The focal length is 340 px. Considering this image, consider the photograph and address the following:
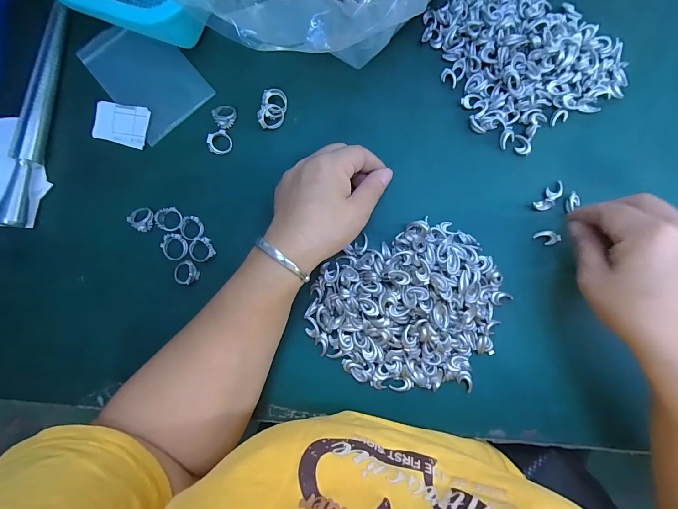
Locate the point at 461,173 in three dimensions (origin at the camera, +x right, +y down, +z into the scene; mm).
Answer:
(112, -74, 308)

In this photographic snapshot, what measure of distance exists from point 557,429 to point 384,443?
17.6cm

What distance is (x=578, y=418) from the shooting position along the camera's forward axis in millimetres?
286

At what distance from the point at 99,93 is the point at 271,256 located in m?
0.250

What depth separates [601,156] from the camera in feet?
1.005

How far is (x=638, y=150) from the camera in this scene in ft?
0.995

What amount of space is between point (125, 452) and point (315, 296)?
16.7cm

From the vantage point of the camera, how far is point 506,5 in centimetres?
30.4

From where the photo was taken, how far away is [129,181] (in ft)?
1.037

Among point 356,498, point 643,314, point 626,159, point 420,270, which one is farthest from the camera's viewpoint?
point 626,159

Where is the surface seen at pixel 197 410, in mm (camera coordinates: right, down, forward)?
(-98, 108, 234)

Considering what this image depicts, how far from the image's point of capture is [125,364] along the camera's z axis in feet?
1.006

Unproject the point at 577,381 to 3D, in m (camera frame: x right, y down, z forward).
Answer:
(0.208, 0.111, 0.293)

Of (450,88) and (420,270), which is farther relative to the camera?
(450,88)

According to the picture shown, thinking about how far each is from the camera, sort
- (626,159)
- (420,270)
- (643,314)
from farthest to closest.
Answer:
(626,159)
(420,270)
(643,314)

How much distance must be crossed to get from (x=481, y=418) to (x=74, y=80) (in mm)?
481

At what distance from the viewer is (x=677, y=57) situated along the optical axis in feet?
1.007

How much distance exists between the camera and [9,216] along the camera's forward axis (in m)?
0.303

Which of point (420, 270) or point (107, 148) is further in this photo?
point (107, 148)

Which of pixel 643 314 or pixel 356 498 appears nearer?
pixel 356 498

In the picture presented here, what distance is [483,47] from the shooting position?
0.302 metres

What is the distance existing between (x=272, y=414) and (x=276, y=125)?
0.857 feet
